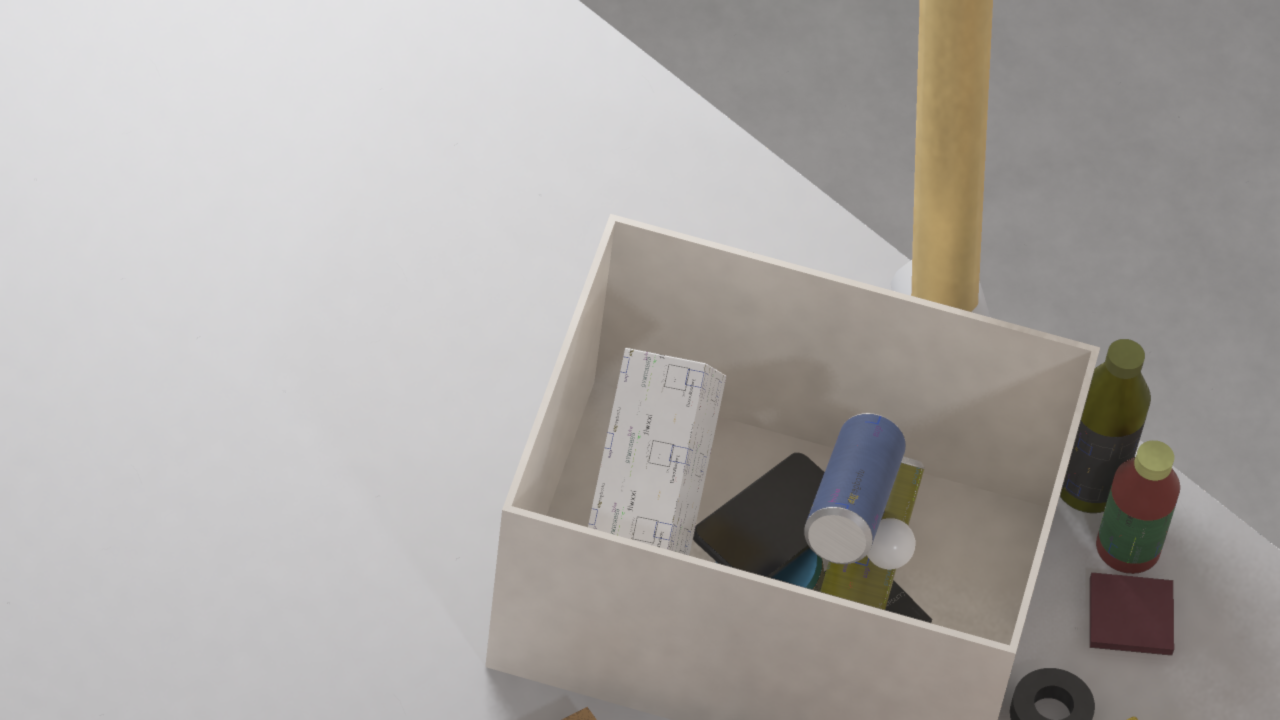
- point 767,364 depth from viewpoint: 3.8 meters
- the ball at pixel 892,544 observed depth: 3.6 meters
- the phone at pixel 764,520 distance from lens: 3.7 meters
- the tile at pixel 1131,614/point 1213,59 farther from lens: Point 1213,59
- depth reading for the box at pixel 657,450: 3.6 meters
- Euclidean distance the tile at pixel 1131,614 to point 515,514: 0.6 meters
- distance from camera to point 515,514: 3.5 meters
